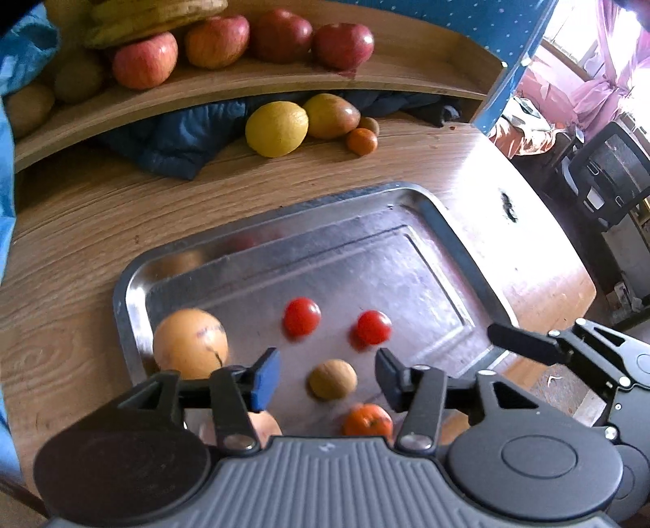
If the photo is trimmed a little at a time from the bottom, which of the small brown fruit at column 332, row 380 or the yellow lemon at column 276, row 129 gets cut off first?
the small brown fruit
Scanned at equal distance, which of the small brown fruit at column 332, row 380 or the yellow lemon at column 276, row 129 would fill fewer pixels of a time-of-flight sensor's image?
the small brown fruit
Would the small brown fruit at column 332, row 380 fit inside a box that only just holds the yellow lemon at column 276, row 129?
yes
